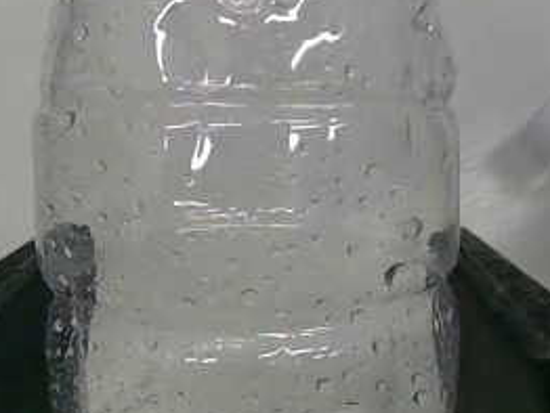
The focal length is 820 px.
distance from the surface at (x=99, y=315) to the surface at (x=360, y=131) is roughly four centimetres
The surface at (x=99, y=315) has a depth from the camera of eleven centimetres.
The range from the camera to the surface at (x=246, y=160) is ten centimetres.
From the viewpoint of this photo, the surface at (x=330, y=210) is ten centimetres away.
